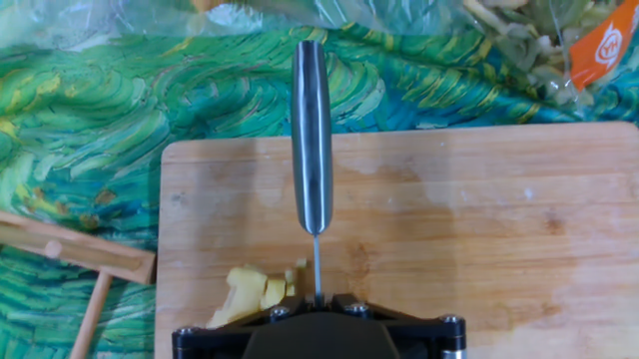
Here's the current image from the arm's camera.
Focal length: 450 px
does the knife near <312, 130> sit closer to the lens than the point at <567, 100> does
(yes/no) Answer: Yes.
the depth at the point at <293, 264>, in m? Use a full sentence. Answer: The camera is separated from the point at <293, 264> by 0.294 metres.
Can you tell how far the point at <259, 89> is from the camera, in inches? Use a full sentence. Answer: Measured from the camera, the point at <259, 89> is 13.2 inches away.
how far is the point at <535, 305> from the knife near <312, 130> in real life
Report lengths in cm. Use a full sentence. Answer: The estimated distance from the point at <535, 305> to the knife near <312, 130> is 19.9 centimetres.
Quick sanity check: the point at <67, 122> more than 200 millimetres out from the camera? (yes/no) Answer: Yes.
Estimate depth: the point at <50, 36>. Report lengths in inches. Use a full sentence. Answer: The camera sees the point at <50, 36> at a depth of 13.6 inches.
